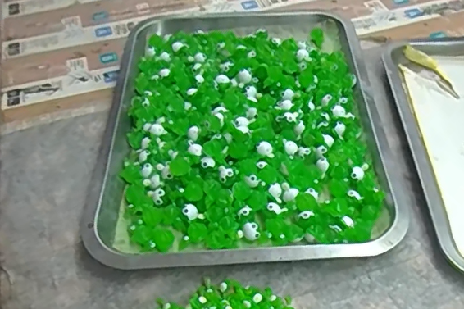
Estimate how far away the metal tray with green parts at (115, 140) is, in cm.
48.1
